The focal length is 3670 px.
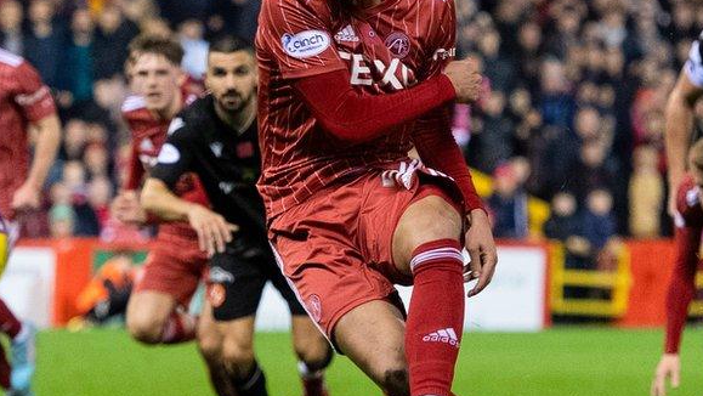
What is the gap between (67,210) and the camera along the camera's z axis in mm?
39316

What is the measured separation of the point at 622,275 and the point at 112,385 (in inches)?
717

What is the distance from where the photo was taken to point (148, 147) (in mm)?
22649

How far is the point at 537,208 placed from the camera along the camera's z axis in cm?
4591

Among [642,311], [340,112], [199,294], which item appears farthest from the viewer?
[642,311]

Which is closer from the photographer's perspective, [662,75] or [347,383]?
[347,383]

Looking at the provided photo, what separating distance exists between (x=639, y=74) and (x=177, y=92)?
86.0 ft

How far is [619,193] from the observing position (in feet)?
154

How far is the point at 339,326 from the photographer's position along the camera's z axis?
1196 cm

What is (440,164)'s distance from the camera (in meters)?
12.8

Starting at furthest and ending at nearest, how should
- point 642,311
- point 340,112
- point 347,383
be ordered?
point 642,311
point 347,383
point 340,112

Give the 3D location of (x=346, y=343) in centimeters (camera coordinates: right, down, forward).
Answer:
(-2, 47, 1193)

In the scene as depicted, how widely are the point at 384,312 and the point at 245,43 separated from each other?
697 centimetres

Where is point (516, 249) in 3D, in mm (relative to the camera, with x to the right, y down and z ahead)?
(1930, 603, 42992)

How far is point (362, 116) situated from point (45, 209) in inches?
1109

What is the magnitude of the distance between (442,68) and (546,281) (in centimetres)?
3186

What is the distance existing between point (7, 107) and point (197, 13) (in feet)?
64.6

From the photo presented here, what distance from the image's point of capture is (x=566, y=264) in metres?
44.6

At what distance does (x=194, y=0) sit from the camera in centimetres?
4303

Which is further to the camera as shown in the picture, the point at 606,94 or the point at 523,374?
the point at 606,94

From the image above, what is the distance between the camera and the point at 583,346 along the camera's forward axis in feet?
124

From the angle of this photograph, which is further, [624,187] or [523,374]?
[624,187]

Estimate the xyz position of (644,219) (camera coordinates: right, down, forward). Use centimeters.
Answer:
(367, 27, 4619)
